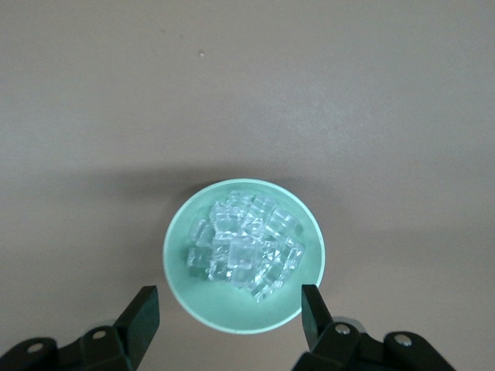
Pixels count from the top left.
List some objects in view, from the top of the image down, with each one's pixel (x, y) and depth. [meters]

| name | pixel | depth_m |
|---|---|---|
| clear ice cube | [234, 199] | 0.267 |
| clear ice cube | [227, 220] | 0.274 |
| clear ice cube | [281, 224] | 0.271 |
| clear ice cube | [202, 233] | 0.275 |
| clear ice cube | [220, 247] | 0.280 |
| clear ice cube | [271, 250] | 0.279 |
| clear ice cube | [242, 251] | 0.281 |
| clear ice cube | [198, 256] | 0.280 |
| clear ice cube | [294, 257] | 0.275 |
| clear ice cube | [275, 270] | 0.280 |
| clear ice cube | [218, 270] | 0.282 |
| clear ice cube | [241, 277] | 0.284 |
| clear ice cube | [262, 290] | 0.283 |
| mint green bowl | [223, 307] | 0.278 |

